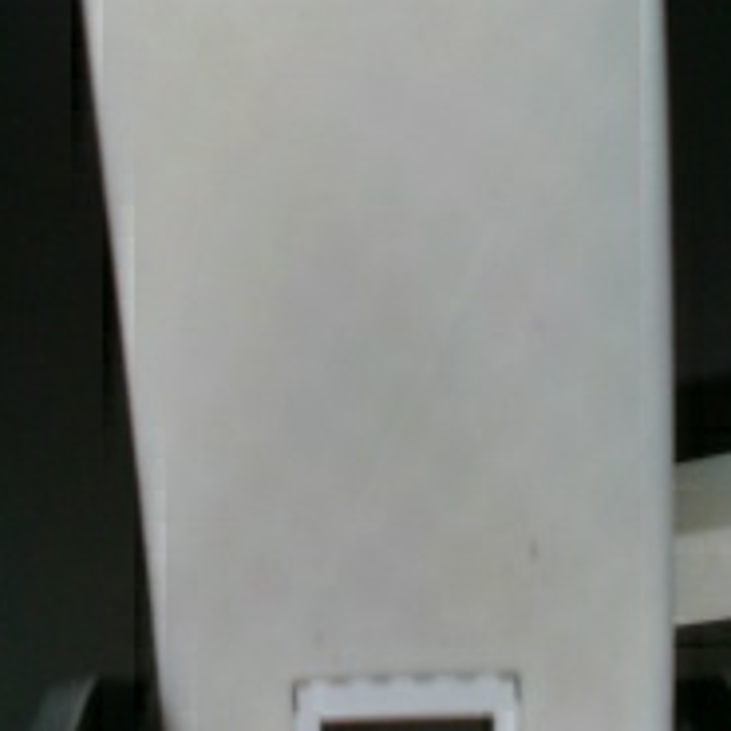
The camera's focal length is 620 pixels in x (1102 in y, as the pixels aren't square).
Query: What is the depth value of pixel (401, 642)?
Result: That's 6.0 cm.
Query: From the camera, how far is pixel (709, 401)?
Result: Depth: 22.7 cm.
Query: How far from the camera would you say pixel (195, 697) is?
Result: 6.4 cm.
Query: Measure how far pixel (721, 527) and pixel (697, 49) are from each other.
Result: Around 8.9 cm, point to point.
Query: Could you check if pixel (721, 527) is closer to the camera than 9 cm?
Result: No
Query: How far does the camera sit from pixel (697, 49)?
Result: 20.6 cm.
